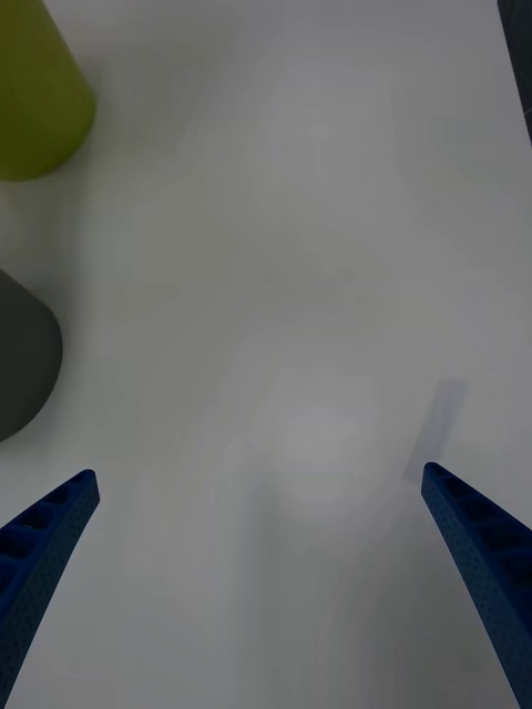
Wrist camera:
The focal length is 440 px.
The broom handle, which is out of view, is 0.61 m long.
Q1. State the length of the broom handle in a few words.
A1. 0.61 m

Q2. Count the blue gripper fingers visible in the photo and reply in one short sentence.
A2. There are two blue gripper fingers.

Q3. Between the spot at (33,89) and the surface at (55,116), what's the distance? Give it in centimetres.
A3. 3.8 centimetres.

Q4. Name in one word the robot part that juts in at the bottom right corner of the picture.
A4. Finger

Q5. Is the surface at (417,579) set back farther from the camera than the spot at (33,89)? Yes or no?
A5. No.

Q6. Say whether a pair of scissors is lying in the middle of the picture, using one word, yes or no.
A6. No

